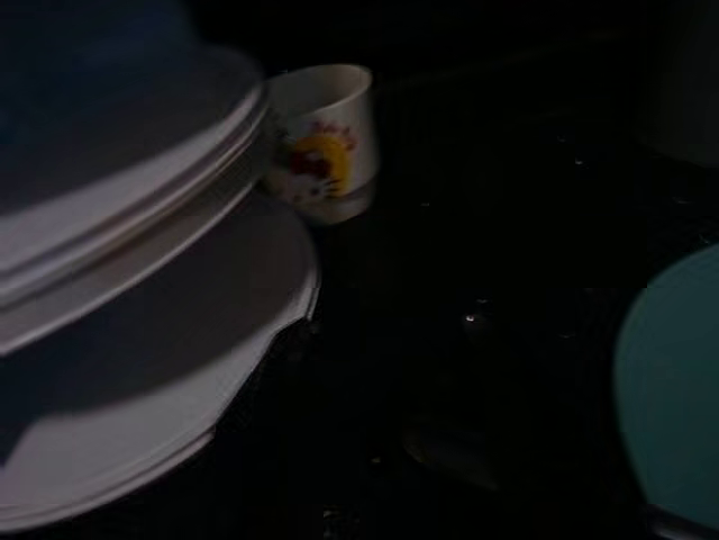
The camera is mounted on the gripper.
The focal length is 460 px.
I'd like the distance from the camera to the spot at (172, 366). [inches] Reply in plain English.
The distance from the camera to the spot at (172, 366) is 8.7 in.

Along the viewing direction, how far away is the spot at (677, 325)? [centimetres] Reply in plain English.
The spot at (677, 325) lies at roughly 19.1 cm from the camera.

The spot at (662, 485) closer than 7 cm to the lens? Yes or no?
no

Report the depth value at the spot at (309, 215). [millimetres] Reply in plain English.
Looking through the camera, the spot at (309, 215) is about 298 mm away.

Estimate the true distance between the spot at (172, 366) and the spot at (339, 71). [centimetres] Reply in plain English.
A string stretched from the spot at (172, 366) to the spot at (339, 71) would measure 20.7 cm.

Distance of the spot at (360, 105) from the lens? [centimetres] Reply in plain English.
The spot at (360, 105) has a depth from the camera of 27.2 cm.

